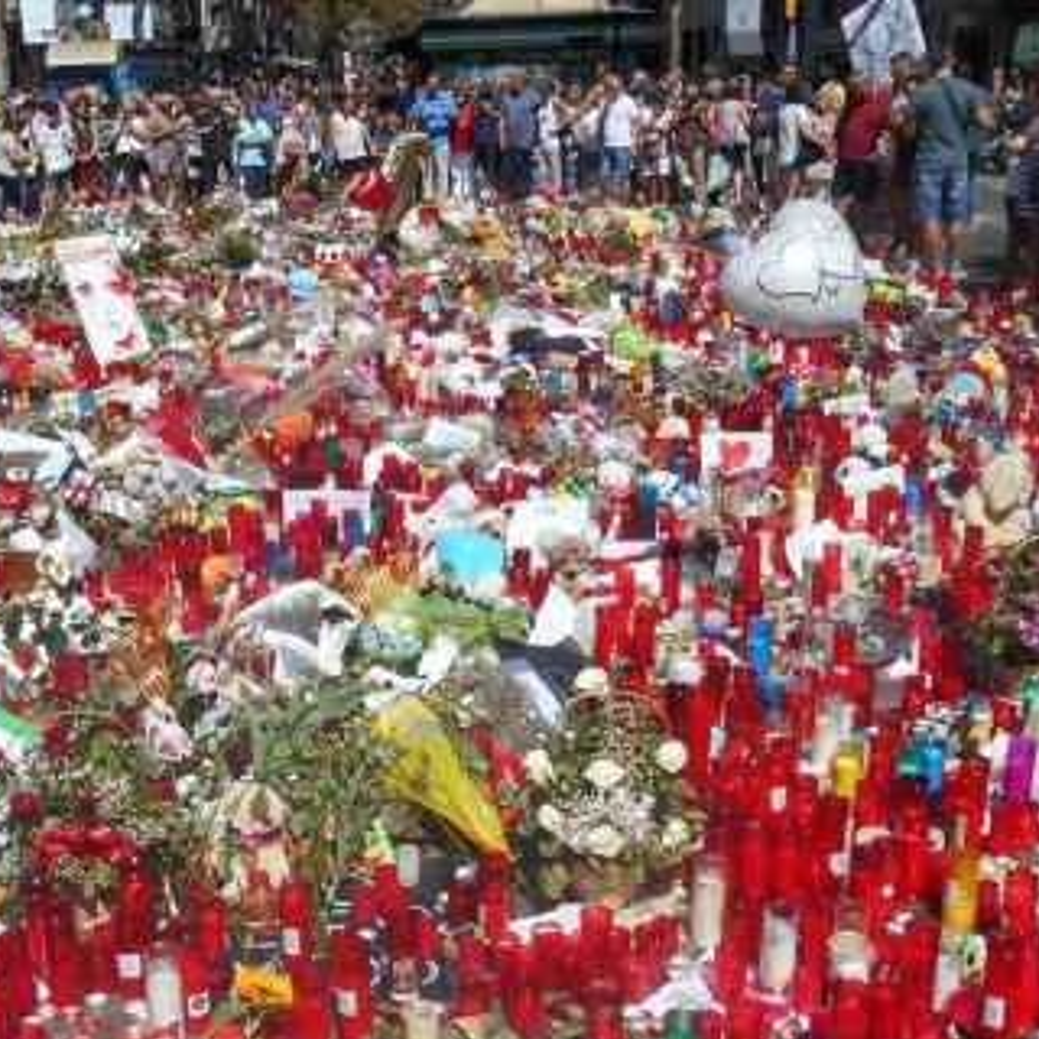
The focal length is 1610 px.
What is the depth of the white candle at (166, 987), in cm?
352.7
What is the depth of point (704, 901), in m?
3.79
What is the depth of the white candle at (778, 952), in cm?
357.2
